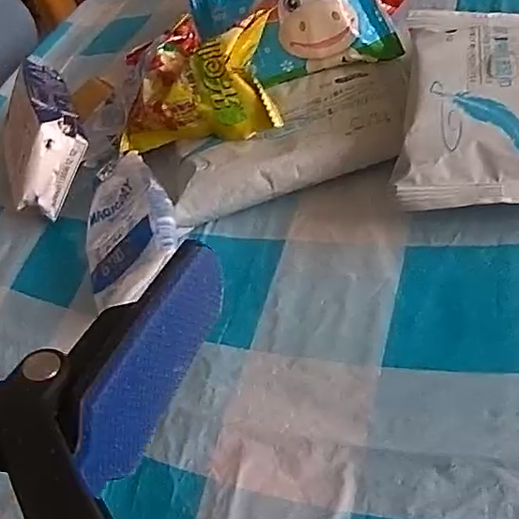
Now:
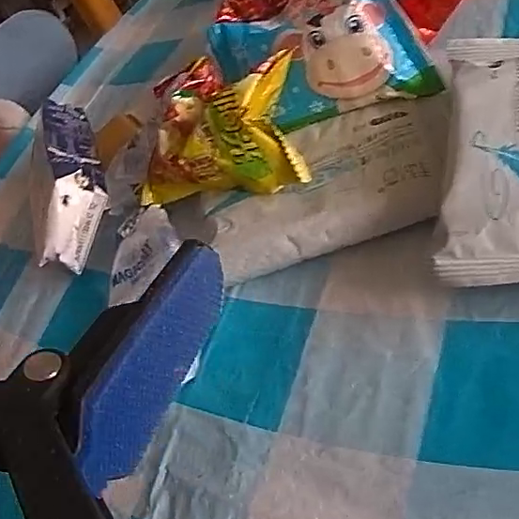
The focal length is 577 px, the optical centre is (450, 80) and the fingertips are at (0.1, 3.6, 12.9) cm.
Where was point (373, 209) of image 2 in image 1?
[341, 149]
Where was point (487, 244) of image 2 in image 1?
[444, 173]
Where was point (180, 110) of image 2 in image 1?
[164, 61]
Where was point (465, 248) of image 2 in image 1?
[424, 176]
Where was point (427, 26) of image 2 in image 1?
[388, 2]
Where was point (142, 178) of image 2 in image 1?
[120, 129]
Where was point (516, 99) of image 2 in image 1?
[470, 57]
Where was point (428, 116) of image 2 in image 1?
[388, 77]
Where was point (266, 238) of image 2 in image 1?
[240, 175]
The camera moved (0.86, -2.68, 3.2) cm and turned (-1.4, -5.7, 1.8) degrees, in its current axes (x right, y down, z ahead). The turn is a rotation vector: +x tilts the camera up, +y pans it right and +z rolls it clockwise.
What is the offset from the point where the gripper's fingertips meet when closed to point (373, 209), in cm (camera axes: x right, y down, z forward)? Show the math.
Match in image 1: (341, 149)
Lens distortion: small
With the camera's turn undone = (341, 149) rotated by (1.4, 5.7, -1.8) degrees = (402, 136)
Parallax in y = 136 - 209 = -73 px
Pixels from centre = 136 - 80 = 56 px
Depth = (focal length * move down - pixels from centre * move ahead) / parallax = (577 * (-2.68) - 56 * 3.2) / (-73) = (-1546.36 - 179.2) / (-73) = -1725.56 / (-73) = 23.6 cm
Right of the camera = (x - centre x) * depth / focal length = (373 - 450) * 23.6 / 577 = -3.1 cm
Down from the camera = (y - centre y) * depth / focal length = (209 - 80) * 23.6 / 577 = 5.3 cm
From the fingertips = (right, down, depth) - fingertips = (-3.1, 5.3, 23.6) - (0.1, 3.6, 12.9) = (-3.2, 1.7, 10.7) cm
Would closing now pinch that exact spot? no
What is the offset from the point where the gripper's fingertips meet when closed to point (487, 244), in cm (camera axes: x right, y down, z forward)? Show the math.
Match in image 1: (444, 173)
Lens distortion: small
With the camera's turn undone = (444, 173) rotated by (1.4, 5.7, -1.8) degrees = (504, 158)
Parallax in y = 158 - 244 = -86 px
Pixels from centre = 158 - 80 = 78 px
Depth = (focal length * move down - pixels from centre * move ahead) / parallax = (577 * (-2.68) - 78 * 3.2) / (-86) = (-1546.36 - 249.6) / (-86) = -1795.96 / (-86) = 20.9 cm
Right of the camera ≈ 1.4 cm
Down from the camera ≈ 6.1 cm
From the fingertips = (right, down, depth) - fingertips = (1.4, 6.1, 20.9) - (0.1, 3.6, 12.9) = (1.3, 2.5, 8.0) cm
Would closing now pinch that exact spot? no
